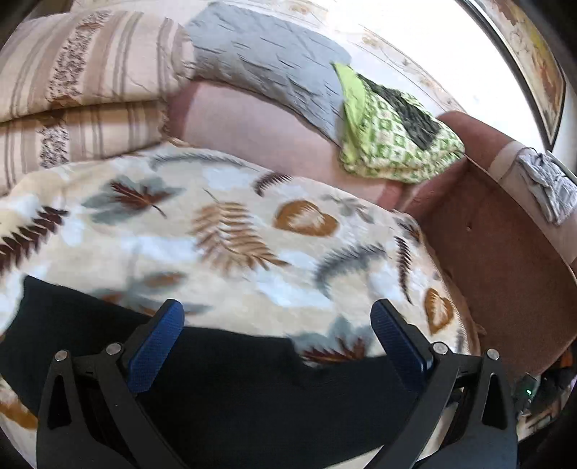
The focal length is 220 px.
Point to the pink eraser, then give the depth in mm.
This photo doesn't show any pink eraser.
Where in the image can you see a green patterned cloth?
(x=390, y=137)
Which is further into the scene, the spot at pixel (x=208, y=358) or the spot at pixel (x=364, y=178)? Reply in plain English.
The spot at pixel (x=364, y=178) is the more distant one.
Who is nearer to the camera, the spot at pixel (x=104, y=117) or the grey quilt? Reply in plain English.
Looks like the spot at pixel (x=104, y=117).
What depth would a depth sensor at the camera report for the spot at pixel (x=225, y=380) in mm? Reply in plain English.
Around 158mm.
What's the as-the-crow-flies distance from the black pants at (x=224, y=375) to the spot at pixel (x=257, y=380) in mm? Reply in plain English.
Looks like 30mm.
